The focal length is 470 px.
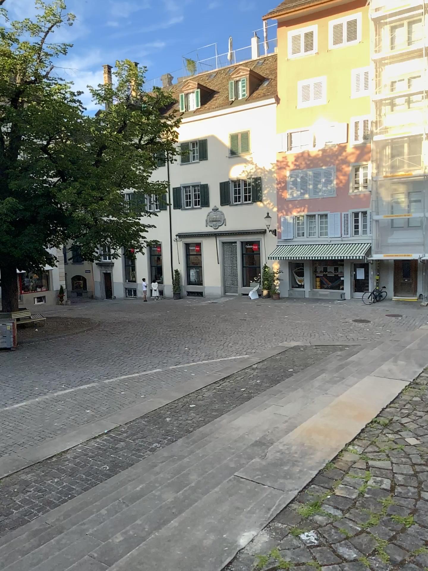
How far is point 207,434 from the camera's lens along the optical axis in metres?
4.19

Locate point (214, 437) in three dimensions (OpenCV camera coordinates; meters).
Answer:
(0.01, 1.30, 3.90)

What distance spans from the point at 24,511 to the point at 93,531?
5.83 feet

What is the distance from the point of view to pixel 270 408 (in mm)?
4340

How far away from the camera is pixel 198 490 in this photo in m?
2.50

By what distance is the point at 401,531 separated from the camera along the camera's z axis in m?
1.99

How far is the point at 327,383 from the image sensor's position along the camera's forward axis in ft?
14.4

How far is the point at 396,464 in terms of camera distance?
8.32 ft

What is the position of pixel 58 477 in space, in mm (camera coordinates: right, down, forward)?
(-1558, 1990, 4770)

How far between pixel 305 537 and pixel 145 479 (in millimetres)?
1722

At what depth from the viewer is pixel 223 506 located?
217 centimetres

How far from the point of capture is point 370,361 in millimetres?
4551

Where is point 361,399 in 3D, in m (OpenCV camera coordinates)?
(1.06, 0.86, 3.40)

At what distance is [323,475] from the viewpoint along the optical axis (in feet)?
7.97
